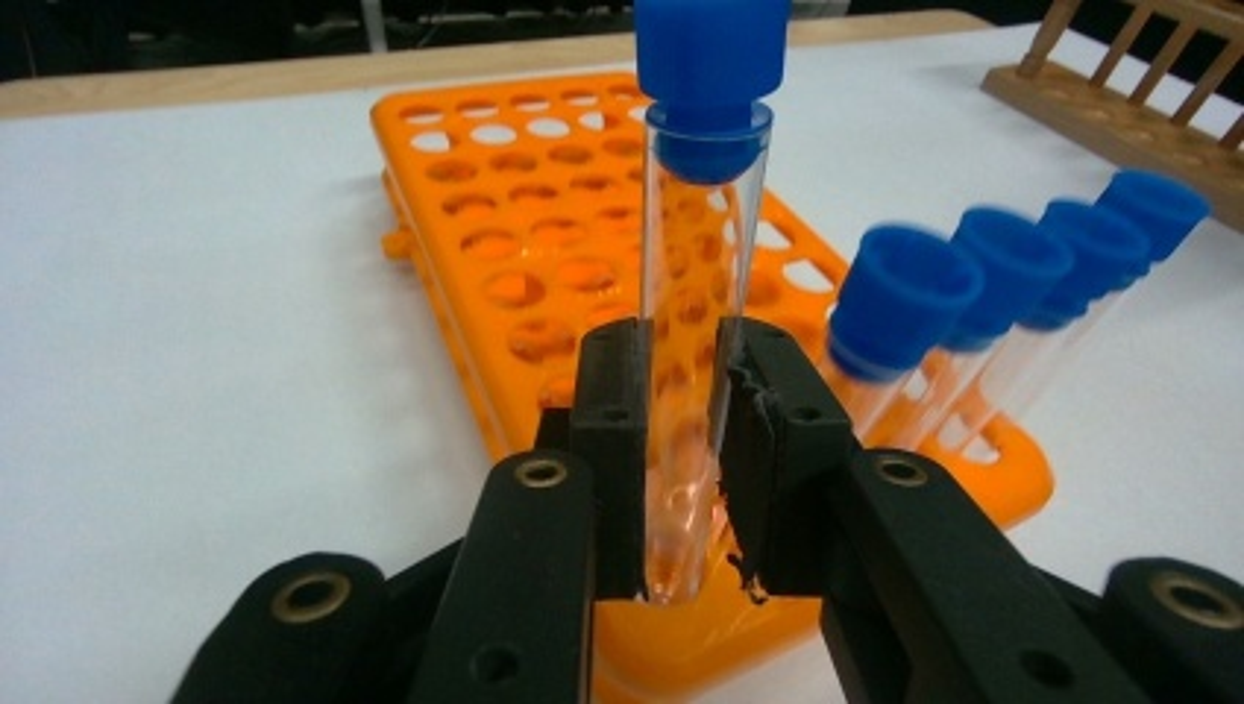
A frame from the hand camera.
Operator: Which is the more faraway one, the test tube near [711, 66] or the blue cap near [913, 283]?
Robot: the blue cap
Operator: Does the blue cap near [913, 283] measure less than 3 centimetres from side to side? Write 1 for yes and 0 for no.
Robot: 1
